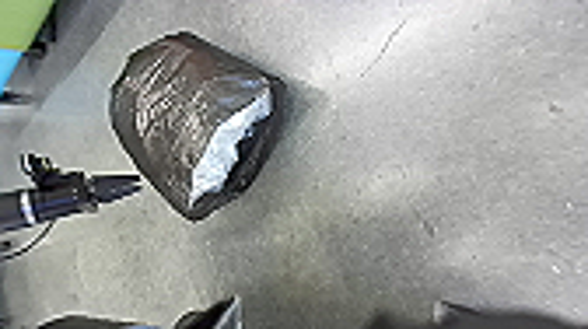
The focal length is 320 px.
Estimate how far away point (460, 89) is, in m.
0.440
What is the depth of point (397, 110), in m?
0.491
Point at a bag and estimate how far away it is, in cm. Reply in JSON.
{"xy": [187, 113], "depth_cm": 50.0}
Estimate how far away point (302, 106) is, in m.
0.588
